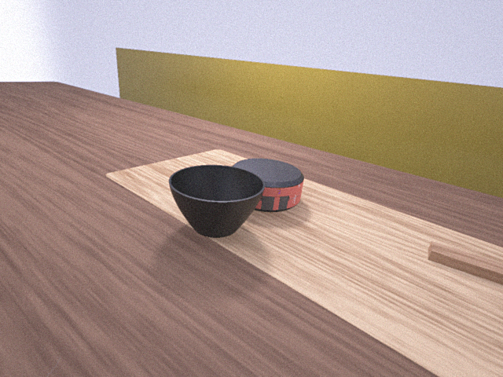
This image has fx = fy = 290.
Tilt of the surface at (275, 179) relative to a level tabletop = 2°
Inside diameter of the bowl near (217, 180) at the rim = 8.1 cm
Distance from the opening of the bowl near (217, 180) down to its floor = 4.4 cm
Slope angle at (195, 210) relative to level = 71°
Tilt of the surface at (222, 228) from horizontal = 60°
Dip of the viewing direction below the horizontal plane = 24°
